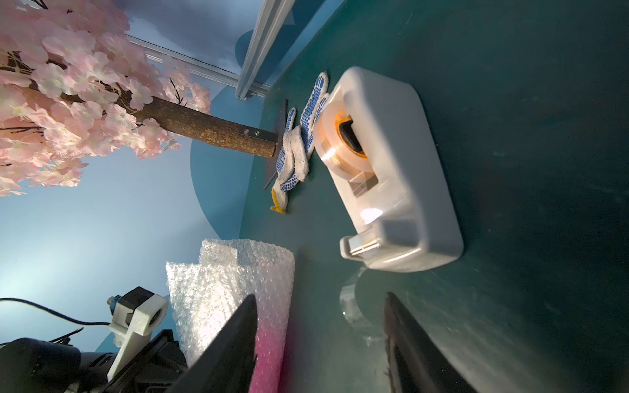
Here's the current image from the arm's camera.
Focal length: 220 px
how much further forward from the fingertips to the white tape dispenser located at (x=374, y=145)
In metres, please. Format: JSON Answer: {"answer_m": 0.054}
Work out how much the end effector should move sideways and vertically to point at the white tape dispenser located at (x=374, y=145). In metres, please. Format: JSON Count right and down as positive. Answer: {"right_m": 0.032, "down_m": -0.054}
